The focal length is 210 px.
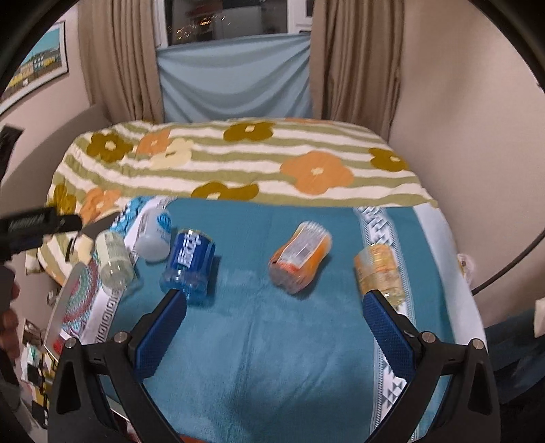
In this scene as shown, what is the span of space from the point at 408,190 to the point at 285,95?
109.4 cm

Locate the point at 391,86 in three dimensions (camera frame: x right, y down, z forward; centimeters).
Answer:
(74.2, -91.8, 92.1)

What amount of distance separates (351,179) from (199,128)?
858 mm

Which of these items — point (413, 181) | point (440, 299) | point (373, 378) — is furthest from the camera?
point (413, 181)

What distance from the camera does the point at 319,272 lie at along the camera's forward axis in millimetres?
302

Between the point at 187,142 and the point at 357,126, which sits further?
the point at 357,126

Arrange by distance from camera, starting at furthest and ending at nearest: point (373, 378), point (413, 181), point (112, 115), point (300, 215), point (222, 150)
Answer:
point (112, 115)
point (222, 150)
point (413, 181)
point (300, 215)
point (373, 378)

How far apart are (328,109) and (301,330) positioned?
1440 mm

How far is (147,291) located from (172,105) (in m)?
1.55

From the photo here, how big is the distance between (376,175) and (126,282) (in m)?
0.88

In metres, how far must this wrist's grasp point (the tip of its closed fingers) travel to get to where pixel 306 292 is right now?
0.17

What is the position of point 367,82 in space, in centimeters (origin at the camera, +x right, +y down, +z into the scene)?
(61.7, -99.1, 101.8)

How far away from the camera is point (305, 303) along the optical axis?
0.893 ft

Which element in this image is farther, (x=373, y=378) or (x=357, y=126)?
(x=357, y=126)

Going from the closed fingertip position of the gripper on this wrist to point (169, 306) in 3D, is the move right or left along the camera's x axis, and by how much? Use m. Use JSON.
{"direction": "left", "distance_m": 0.051}

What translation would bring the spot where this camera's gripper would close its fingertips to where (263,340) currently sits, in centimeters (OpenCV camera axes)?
(-1.4, 10.0, 11.0)

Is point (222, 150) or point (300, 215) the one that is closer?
point (300, 215)

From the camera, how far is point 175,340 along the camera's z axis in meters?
0.23

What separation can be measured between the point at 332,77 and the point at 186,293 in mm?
1420

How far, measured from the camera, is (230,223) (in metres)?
0.37

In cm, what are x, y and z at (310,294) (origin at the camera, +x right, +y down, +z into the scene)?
(5.1, 8.6, 28.0)

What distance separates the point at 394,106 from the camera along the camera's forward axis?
1014 millimetres

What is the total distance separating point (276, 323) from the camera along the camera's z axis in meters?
0.26

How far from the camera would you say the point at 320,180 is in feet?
2.46

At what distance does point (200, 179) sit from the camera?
775 millimetres

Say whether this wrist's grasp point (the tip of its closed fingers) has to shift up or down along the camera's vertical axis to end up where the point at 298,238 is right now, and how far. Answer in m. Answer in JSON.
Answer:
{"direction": "up", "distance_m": 0.029}

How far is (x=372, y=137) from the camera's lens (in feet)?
3.43
